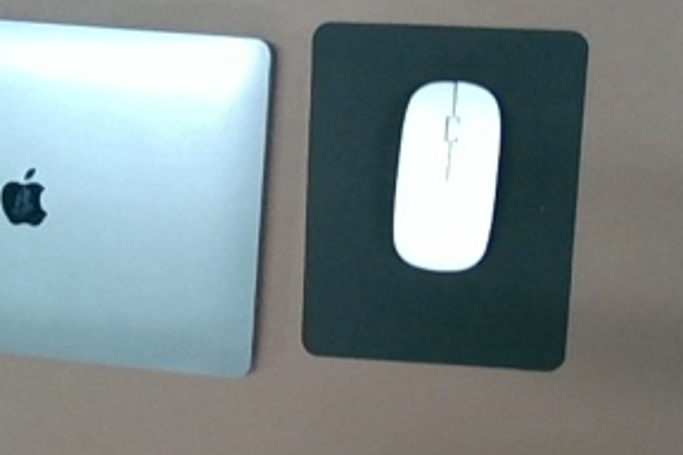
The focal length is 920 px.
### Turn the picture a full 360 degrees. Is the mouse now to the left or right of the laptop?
right

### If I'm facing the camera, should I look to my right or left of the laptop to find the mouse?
left

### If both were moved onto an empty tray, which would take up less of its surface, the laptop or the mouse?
the mouse

